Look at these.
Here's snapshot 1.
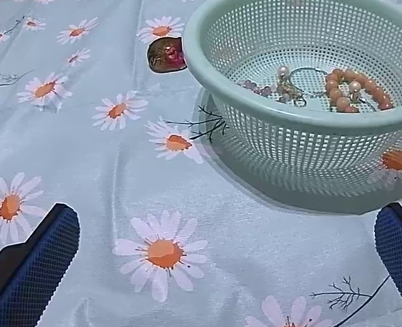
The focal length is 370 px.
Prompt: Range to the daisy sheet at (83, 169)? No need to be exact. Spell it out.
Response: Two hundred eighty-five millimetres

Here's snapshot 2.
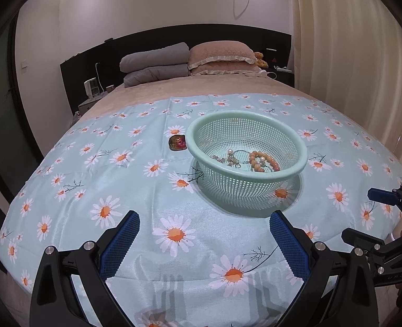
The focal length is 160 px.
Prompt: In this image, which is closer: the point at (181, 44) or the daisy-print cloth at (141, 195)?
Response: The daisy-print cloth at (141, 195)

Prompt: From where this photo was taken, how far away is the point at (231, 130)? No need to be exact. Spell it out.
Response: Three hundred fifty-one millimetres

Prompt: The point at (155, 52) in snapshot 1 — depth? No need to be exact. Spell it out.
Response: Three hundred sixty-five millimetres

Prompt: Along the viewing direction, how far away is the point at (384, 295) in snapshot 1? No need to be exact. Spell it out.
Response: One hundred ninety-nine millimetres

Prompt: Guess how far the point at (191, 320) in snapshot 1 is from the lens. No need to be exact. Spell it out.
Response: Two hundred ten millimetres

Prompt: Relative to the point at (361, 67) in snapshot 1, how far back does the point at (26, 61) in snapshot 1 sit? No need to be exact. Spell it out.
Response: Eighty-six millimetres

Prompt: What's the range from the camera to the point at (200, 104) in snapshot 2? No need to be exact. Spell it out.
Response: Five hundred eighty-seven millimetres

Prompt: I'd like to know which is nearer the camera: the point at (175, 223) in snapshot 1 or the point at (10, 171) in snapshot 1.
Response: The point at (175, 223) in snapshot 1

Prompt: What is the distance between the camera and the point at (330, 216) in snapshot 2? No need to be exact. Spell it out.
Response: One hundred ninety-nine millimetres

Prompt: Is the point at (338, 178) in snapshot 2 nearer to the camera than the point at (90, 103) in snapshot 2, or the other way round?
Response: The point at (338, 178) in snapshot 2

